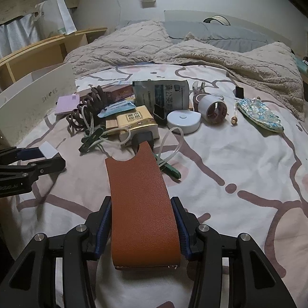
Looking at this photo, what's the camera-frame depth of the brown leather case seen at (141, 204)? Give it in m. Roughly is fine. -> 0.10
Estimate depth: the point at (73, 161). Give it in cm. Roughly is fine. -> 19
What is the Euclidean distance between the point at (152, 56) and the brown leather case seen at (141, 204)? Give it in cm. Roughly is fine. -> 70
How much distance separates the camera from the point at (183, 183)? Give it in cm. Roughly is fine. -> 15
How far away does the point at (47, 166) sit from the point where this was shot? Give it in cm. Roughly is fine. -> 14
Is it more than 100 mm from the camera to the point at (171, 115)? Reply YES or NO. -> YES
